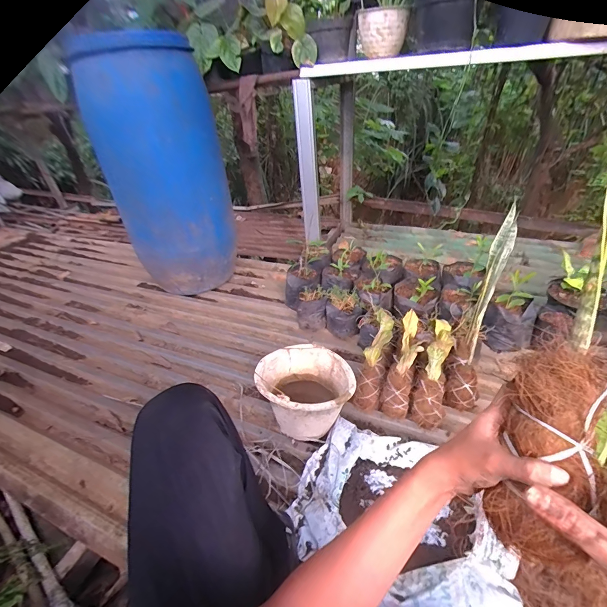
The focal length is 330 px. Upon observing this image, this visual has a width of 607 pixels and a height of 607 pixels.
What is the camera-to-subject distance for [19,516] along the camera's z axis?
77.7 centimetres

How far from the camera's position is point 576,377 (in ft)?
0.950

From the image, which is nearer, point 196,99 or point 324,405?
point 324,405

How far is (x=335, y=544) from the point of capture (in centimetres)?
35.8

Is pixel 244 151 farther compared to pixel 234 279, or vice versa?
pixel 244 151

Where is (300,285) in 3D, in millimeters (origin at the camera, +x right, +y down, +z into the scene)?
(-14, -72, 1333)

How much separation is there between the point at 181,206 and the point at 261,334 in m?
0.613

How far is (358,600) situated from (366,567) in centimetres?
3.0

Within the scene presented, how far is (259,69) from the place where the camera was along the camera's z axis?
4.288 ft

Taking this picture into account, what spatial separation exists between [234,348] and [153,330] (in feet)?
1.156

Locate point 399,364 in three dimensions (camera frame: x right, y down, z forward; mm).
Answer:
(266, 169, 911)

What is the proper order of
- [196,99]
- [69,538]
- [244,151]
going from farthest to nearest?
[244,151], [196,99], [69,538]

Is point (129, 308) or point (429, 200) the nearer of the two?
point (429, 200)

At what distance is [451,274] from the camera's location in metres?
1.194

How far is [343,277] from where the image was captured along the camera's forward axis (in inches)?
49.54

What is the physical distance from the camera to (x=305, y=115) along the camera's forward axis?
1.255 metres

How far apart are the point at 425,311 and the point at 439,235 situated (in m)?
0.848

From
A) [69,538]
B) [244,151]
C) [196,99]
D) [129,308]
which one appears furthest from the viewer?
[244,151]

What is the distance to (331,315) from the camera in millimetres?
1164

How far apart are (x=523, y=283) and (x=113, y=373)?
1.665 metres

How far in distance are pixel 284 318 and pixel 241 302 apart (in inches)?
8.96

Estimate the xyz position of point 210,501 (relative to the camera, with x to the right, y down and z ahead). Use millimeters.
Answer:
(-107, 227, 378)

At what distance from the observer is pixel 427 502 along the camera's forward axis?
1.125ft
